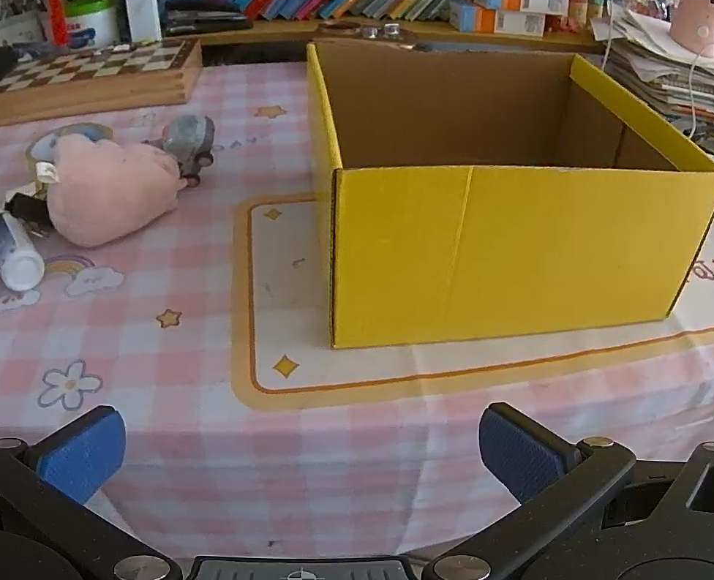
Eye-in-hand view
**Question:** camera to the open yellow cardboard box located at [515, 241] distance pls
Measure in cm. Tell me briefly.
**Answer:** About 27.8 cm.

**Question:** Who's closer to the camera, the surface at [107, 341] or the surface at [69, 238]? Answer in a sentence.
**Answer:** I'd say the surface at [107, 341].

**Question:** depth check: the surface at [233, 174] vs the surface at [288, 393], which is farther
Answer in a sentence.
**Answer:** The surface at [233, 174] is deeper.

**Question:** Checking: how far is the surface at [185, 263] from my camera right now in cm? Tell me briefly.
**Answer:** Approximately 37.2 cm.

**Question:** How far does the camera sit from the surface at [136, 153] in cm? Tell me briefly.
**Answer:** About 37.7 cm from the camera.

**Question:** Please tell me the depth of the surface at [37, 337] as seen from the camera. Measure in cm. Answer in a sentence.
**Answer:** I'd estimate 30.9 cm.

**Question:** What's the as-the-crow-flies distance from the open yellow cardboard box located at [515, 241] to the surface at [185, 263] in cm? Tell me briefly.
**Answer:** ~22.4 cm

